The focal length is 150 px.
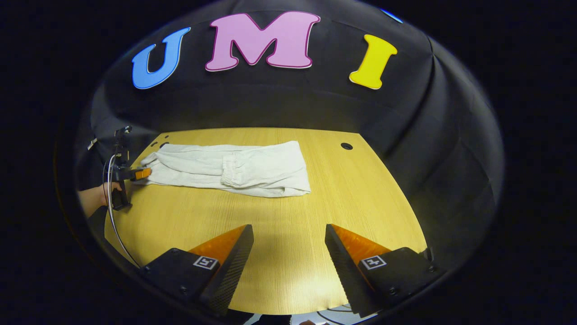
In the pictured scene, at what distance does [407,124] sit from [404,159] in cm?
23.3

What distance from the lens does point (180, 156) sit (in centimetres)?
47.0

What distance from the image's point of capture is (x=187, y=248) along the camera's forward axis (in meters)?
0.23

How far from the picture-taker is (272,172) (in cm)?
42.2

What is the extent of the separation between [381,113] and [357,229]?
25.20 inches

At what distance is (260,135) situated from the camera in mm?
618

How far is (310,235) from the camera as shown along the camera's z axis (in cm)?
31.2

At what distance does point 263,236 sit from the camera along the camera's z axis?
30.2 cm

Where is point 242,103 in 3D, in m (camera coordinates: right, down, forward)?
(-0.190, -0.291, 0.516)

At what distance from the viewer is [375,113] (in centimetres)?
59.4

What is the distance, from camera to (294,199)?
395 mm

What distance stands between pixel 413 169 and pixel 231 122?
3.265 feet

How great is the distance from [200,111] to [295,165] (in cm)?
50.4

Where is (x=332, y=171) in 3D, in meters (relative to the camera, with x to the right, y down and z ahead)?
(0.154, 0.021, 0.495)

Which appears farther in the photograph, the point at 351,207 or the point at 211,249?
the point at 351,207

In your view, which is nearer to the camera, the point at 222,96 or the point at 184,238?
the point at 184,238

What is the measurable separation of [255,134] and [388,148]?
781 millimetres

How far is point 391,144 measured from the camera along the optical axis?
718 mm

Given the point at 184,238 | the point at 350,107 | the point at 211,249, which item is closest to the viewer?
the point at 211,249

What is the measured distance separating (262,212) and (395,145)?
83.7cm

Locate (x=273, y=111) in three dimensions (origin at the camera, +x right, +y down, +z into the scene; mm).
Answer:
(-66, -264, 570)

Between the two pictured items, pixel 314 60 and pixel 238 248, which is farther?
pixel 314 60

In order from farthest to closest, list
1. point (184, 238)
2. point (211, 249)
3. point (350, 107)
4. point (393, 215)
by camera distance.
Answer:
point (350, 107) → point (393, 215) → point (184, 238) → point (211, 249)
